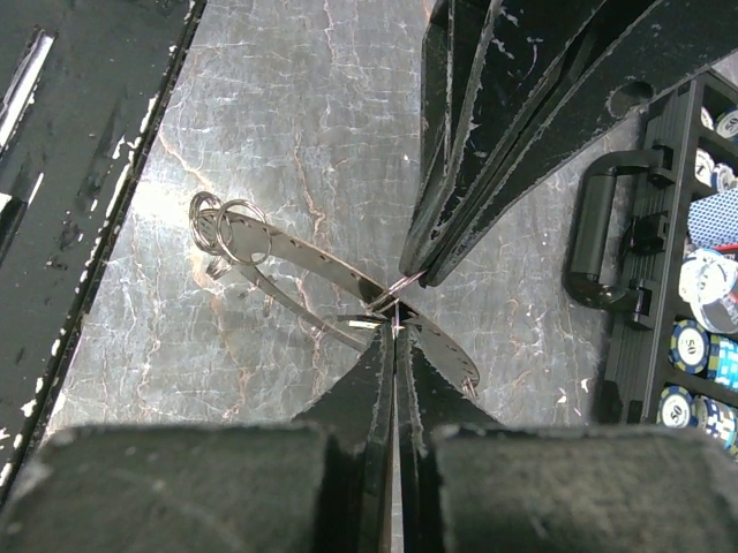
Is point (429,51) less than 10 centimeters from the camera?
no
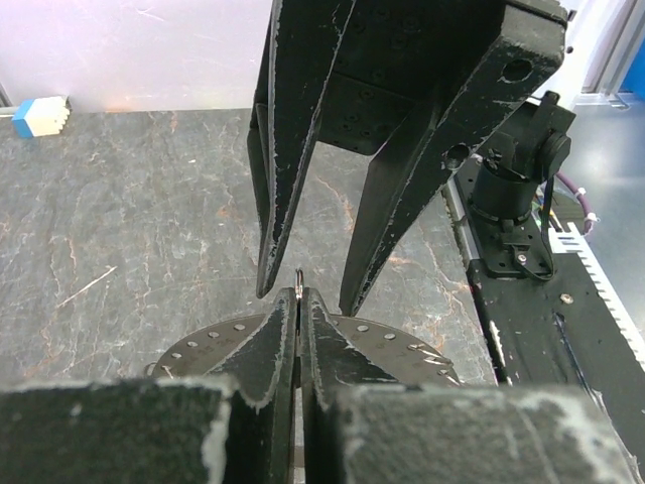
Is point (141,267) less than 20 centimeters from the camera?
no
